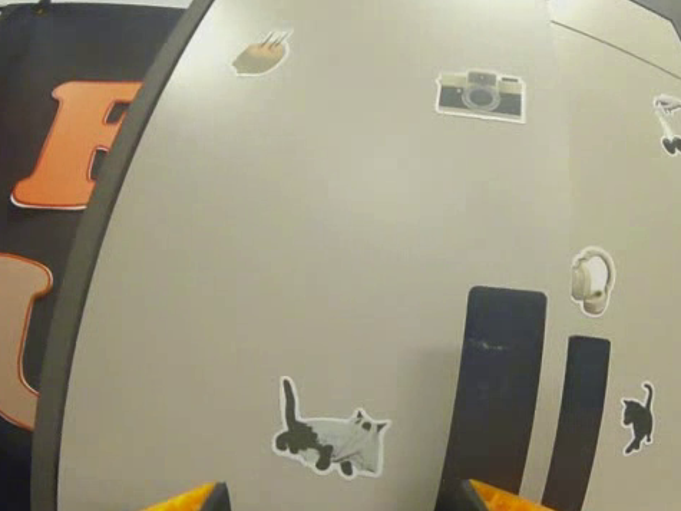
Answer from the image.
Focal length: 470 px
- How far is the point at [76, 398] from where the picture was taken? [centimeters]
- 22.1 cm
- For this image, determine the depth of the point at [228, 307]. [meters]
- 0.246 m
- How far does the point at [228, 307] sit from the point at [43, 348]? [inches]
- 23.6 in
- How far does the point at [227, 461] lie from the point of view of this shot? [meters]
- 0.227 m
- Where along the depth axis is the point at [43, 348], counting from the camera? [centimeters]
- 63.5 cm
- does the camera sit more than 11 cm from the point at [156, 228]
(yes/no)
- Yes
